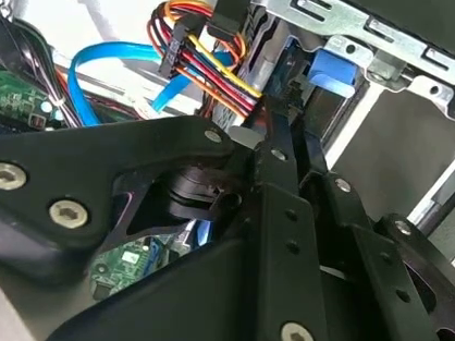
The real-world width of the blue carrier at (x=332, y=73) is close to 1 centimetre.
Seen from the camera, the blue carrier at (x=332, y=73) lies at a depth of 15 centimetres.
